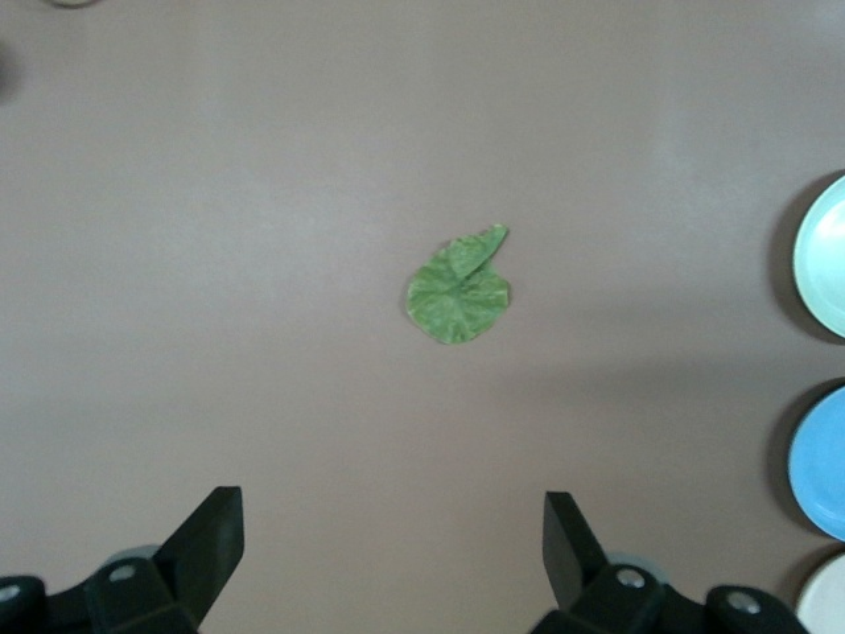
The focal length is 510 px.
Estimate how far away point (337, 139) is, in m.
0.593
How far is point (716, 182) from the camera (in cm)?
57.6
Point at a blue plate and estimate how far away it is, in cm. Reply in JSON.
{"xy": [816, 455], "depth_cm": 56.8}
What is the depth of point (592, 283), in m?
0.594
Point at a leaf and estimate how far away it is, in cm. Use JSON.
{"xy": [458, 296], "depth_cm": 59.9}
